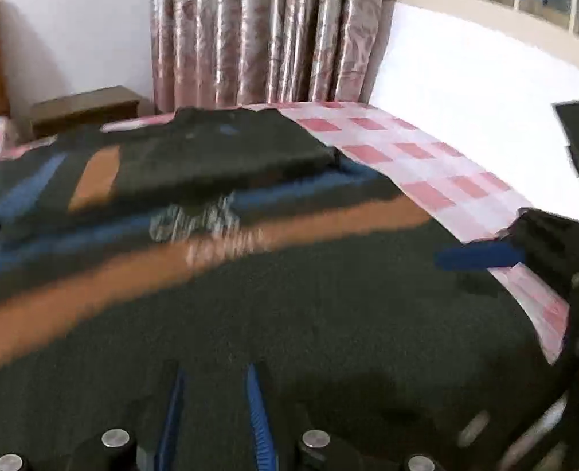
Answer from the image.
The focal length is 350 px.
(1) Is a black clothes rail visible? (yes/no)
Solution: No
(2) Does this frame include the dark striped sweater? (yes/no)
Solution: Yes
(3) Q: distance between pixel (130, 92) and pixel (418, 242) (inches)?
Solution: 62.7
